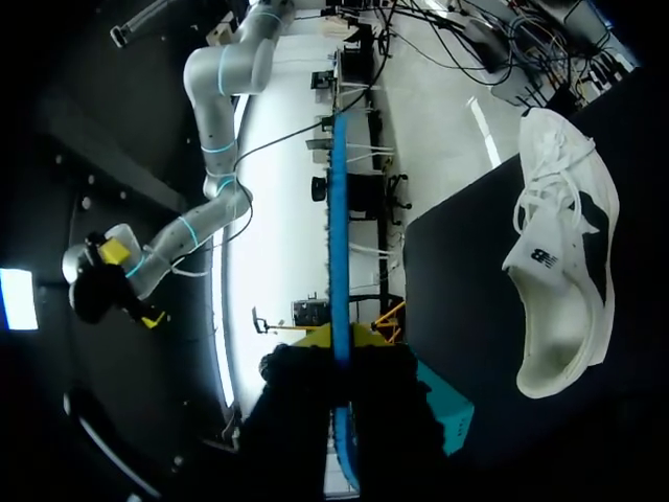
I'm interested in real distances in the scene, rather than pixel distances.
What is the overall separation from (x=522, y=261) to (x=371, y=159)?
3.632m

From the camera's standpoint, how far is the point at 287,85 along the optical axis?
3.468m

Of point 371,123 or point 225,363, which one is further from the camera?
point 371,123

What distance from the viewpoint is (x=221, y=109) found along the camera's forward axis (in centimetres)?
35.2

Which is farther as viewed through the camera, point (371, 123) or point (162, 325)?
point (371, 123)

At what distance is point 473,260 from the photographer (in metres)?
0.353

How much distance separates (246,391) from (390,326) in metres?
2.668

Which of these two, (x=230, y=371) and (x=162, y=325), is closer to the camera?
(x=162, y=325)

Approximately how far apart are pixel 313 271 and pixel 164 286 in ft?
7.523

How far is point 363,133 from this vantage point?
11.262ft

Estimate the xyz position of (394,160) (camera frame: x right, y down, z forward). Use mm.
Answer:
(752, -1166, 2783)

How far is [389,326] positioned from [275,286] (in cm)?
168.4

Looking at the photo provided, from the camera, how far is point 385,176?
10.514ft

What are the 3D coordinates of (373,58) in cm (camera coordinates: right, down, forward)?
(64.1, -351.9, 296.4)

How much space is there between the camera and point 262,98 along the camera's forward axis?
11.131ft

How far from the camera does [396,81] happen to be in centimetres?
231.0

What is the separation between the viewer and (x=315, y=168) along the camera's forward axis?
10.912 ft
